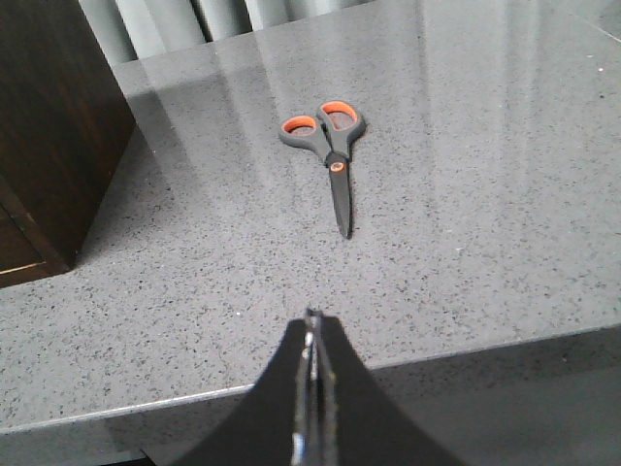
<question>I want to know how far the scissors at [328, 154] is from the camera. Tell me briefly.</question>
<answer>Around 15.8 in.</answer>
<question>how far away is the spot at pixel [408, 127] from the spot at pixel [279, 73]
Tell me briefly.</question>
<answer>9.3 in or so.</answer>
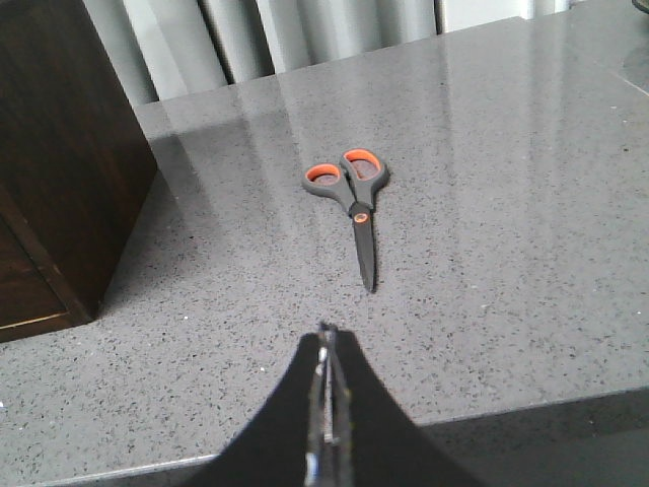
<question>I want to know how far the scissors at [349, 197] is from the camera. Tell me briefly.</question>
<answer>Around 16.9 in.</answer>
<question>how far away is the spot at pixel [302, 81] from the scissors at [349, 197]
Tell me briefly.</question>
<answer>14.3 in or so.</answer>
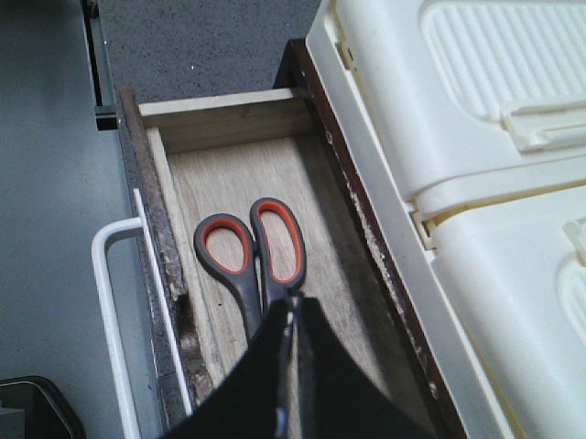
<question>I want to know how far the cream plastic box at [459, 137] is from the camera. Tell me briefly.</question>
<answer>Around 8.6 in.</answer>
<question>how far away is the cream plastic box at [459, 137] from the pulled-out drawer at [157, 238]
Tell me briefly.</question>
<answer>6.3 in or so.</answer>
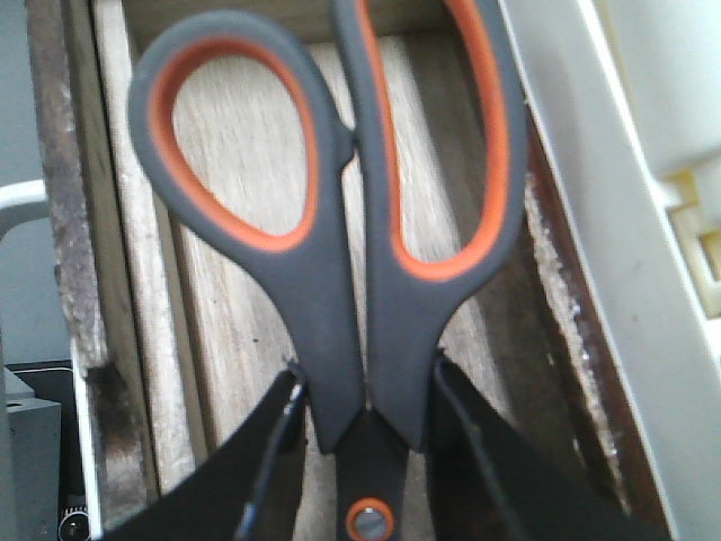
<question>I want to know how far the scissors at [329, 327] is from the camera. Tell me briefly.</question>
<answer>Around 4.0 in.</answer>
<question>how far away is the scissors at [329, 327] from the open drawer at [242, 148]
Tell me briefly.</question>
<answer>5.3 in or so.</answer>
